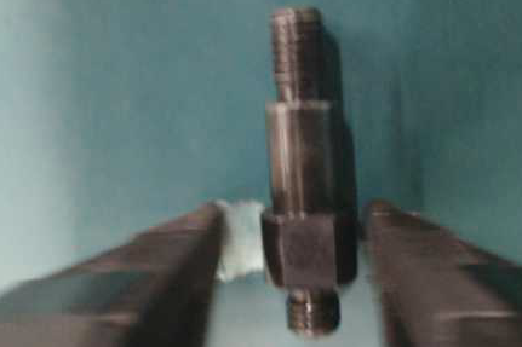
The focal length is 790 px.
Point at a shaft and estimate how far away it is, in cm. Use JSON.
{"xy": [302, 169], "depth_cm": 16.8}
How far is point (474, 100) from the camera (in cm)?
16.6
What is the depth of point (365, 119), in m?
0.166
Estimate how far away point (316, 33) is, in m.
0.158
